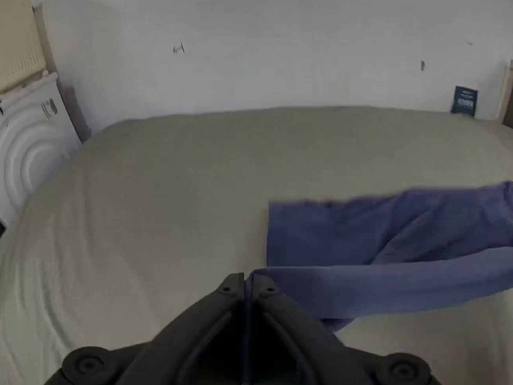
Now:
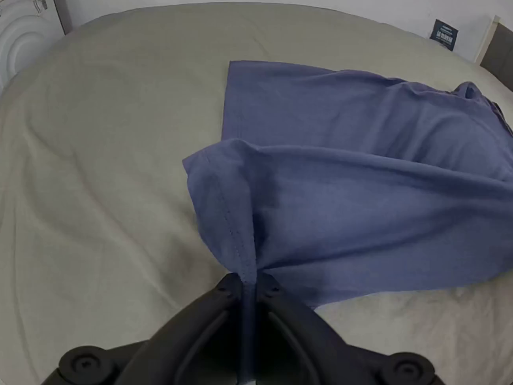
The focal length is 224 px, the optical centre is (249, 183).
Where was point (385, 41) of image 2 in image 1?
[413, 156]
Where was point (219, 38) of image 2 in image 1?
[231, 212]
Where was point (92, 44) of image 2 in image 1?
[100, 183]
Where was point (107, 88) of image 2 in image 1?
[119, 293]
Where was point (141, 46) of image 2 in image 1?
[149, 213]
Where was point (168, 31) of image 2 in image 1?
[176, 183]
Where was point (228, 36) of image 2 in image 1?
[241, 206]
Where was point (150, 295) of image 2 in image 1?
out of view
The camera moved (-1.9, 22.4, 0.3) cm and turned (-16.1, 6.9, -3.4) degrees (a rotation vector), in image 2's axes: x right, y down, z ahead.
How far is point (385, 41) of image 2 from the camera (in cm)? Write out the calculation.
Match in image 1: (413, 156)
Lens distortion: too large to triangulate
Depth by eye: about 47.6 cm
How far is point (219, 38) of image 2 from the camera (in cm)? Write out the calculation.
Match in image 1: (231, 212)
Lens distortion: too large to triangulate
Depth by eye: about 38.2 cm
